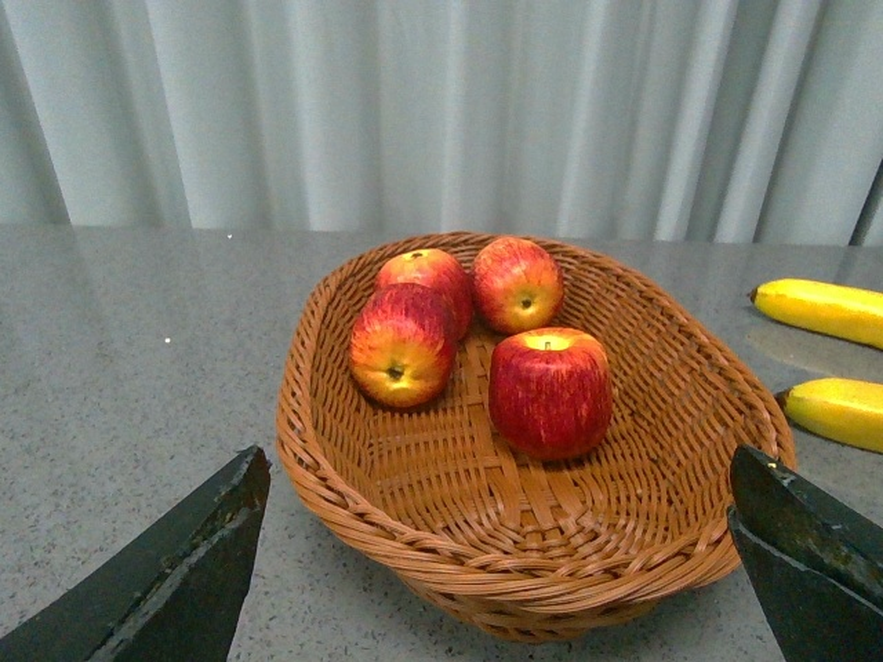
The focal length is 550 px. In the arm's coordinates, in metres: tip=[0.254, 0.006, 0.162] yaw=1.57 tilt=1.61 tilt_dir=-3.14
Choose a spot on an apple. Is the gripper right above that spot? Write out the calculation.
Apple: pixel (549, 389)
Where the gripper would land: below the image
Gap right in the image ≈ 0.046 m
Gap up in the image ≈ 0.146 m
Image right, in the arm's axes = (cos(yaw), sin(yaw)) = (cos(1.57), sin(1.57)) = (0.001, 1.000)
Image up, in the arm's axes = (-sin(yaw), cos(yaw)) = (-1.000, 0.001)
Move = gap right × image right + gap up × image up = 0.046 × (0.001, 1.000) + 0.146 × (-1.000, 0.001) = (-0.146, 0.046) m
Target = tip + move = (0.254, 0.006) + (-0.146, 0.046) = (0.108, 0.052) m
Distance to move = √((-0.146)² + 0.046²) = 0.153 m
Lined up (within 0.02 m)? 0.153 ≥ 0.02, so no
